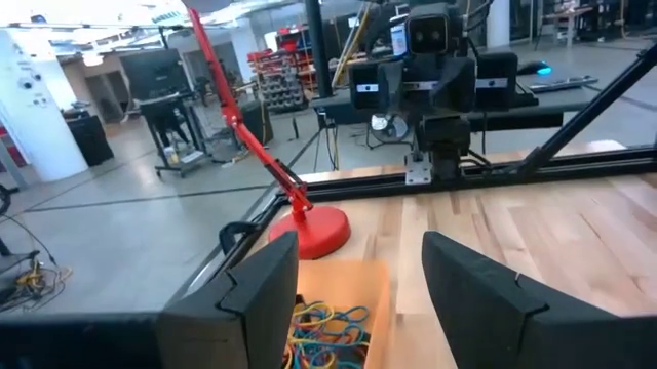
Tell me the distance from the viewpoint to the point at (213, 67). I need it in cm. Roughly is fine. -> Estimated at 58 centimeters.
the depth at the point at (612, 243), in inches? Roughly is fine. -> Maybe 17 inches.
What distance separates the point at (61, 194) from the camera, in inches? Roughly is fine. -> Its depth is about 176 inches.
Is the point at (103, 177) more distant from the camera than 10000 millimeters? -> No
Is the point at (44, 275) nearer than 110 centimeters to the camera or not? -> No
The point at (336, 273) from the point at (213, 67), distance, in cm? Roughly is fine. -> My estimate is 42 centimeters.
